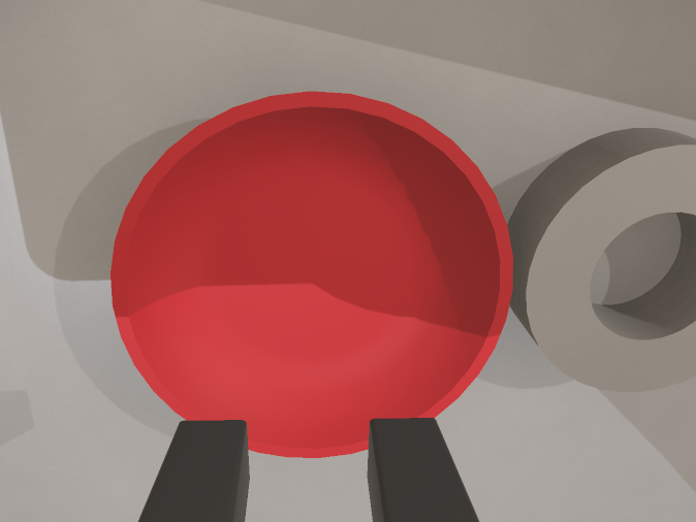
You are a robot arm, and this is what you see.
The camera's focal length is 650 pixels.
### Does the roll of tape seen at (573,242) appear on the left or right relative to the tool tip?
right

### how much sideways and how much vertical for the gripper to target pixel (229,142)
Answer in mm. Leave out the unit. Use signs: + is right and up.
(-16, +28)

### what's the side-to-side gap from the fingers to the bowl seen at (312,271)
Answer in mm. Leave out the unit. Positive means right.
+1

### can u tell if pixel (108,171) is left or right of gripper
left

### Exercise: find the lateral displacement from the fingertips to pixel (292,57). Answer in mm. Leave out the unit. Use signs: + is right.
-3

